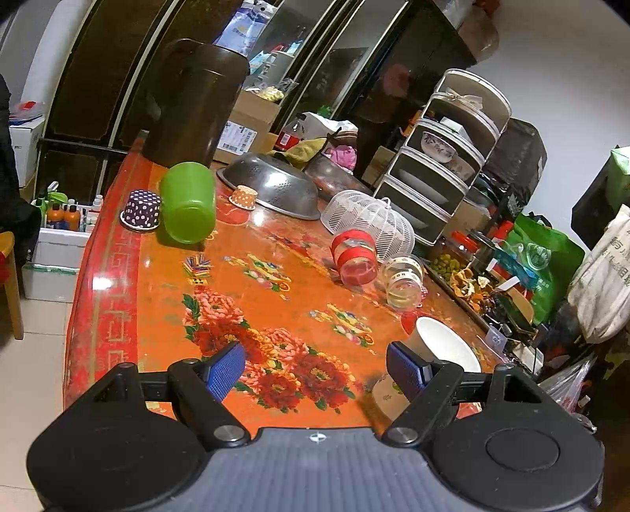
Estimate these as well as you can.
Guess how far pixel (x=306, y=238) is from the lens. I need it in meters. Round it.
Relative to the camera, pixel (x=306, y=238) sits at a depth of 0.50 metres.

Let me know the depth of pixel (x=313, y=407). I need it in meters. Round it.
From the look of it, pixel (x=313, y=407) is 0.21 metres from the camera.

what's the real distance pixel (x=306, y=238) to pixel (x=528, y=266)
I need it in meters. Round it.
Measured point to point, pixel (x=306, y=238) and pixel (x=528, y=266) are 0.97 metres apart.

